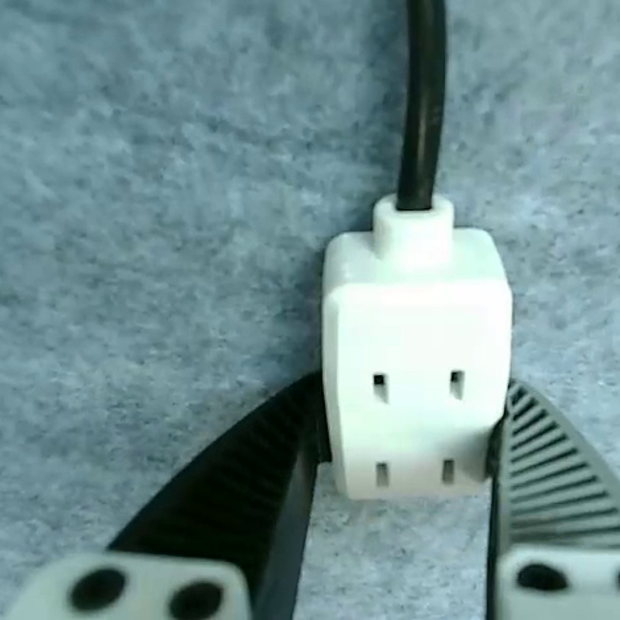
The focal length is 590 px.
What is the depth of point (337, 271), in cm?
10.0
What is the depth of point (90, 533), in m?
0.165
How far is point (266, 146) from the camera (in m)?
0.103
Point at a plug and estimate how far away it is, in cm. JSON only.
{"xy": [417, 300], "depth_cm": 9.6}
